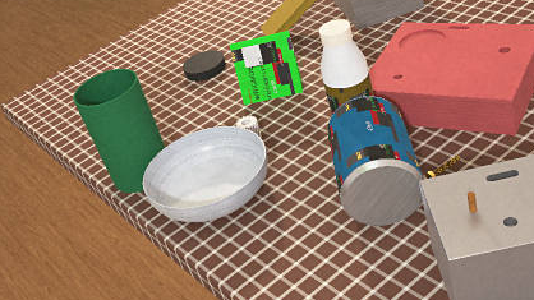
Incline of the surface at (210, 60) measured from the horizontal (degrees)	1 deg
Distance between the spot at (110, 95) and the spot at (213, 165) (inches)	5.5 in
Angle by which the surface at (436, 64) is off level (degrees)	0 deg
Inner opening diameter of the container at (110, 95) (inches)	2.7 in
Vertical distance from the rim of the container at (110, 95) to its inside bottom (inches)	4.5 in
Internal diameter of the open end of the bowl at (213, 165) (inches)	5.1 in
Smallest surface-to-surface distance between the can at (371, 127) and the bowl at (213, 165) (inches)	2.5 in
